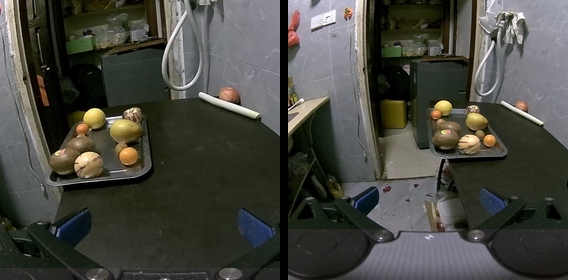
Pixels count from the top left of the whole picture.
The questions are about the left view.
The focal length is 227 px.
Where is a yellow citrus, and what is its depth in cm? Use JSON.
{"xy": [94, 118], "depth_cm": 56.3}
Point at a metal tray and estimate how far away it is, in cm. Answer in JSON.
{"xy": [145, 171], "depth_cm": 38.7}
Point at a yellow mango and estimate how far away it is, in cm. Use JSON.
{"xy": [125, 130], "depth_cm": 47.5}
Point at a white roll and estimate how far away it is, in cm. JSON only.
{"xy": [228, 105], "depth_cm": 63.7}
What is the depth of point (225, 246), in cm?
25.5
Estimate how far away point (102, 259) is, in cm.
24.9
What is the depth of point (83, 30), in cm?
183.7
